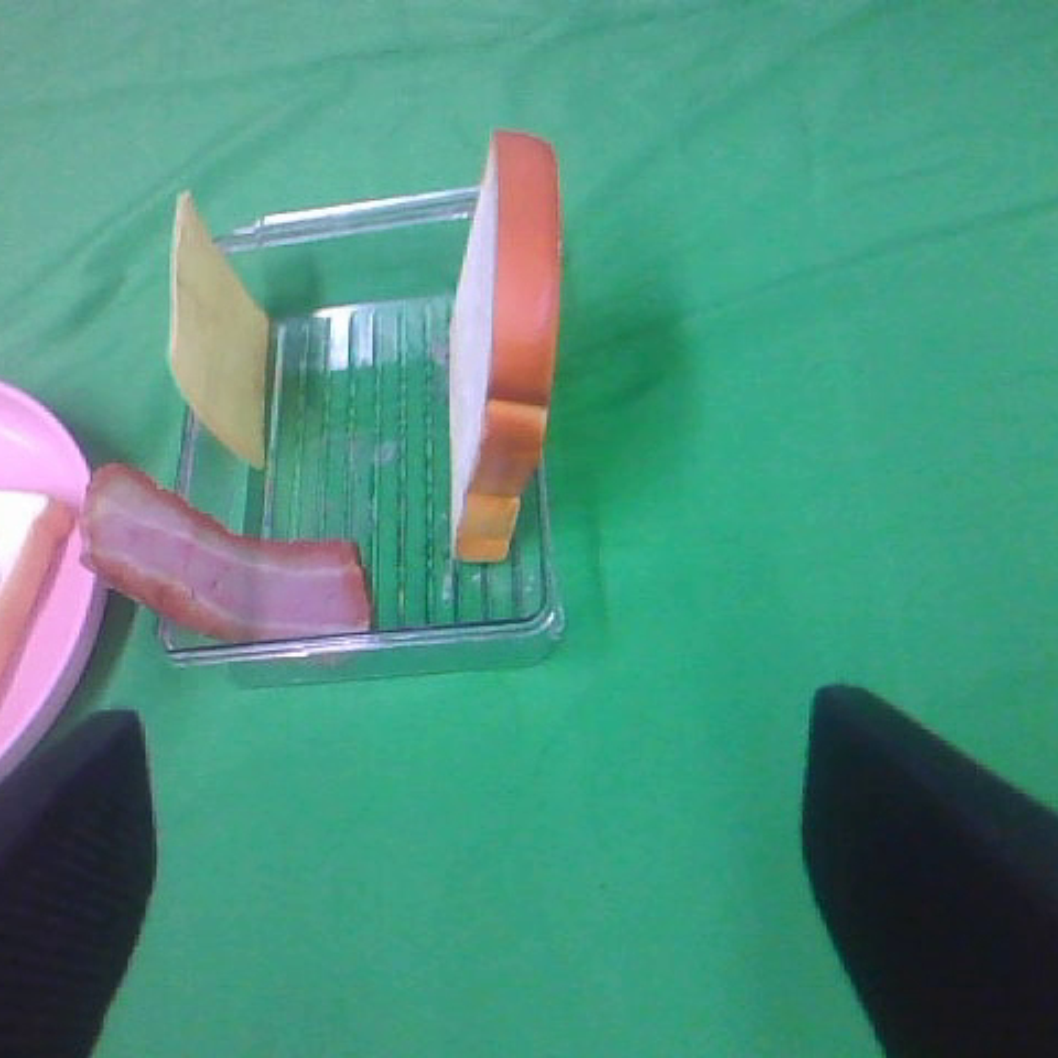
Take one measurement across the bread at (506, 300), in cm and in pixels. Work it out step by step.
Physical size: about 14.6 cm
Opposite edges: (482, 560), (522, 132)
Size in the image = sqrt((522 - 482)^2 + (560 - 132)^2) = 430 px
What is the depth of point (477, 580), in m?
0.403
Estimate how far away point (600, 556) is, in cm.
40.2
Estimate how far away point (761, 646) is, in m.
0.375
